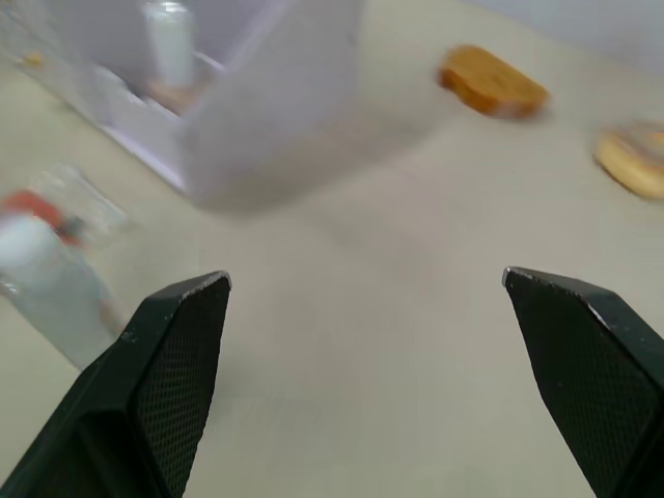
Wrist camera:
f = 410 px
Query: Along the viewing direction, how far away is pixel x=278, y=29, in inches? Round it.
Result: 10 in
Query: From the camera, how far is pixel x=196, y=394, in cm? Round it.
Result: 8 cm
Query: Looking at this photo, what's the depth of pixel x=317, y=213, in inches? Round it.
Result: 12 in
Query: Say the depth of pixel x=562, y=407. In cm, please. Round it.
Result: 8 cm
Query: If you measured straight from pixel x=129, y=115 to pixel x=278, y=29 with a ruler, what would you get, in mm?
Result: 123 mm
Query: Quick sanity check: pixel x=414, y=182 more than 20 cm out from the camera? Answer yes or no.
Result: Yes
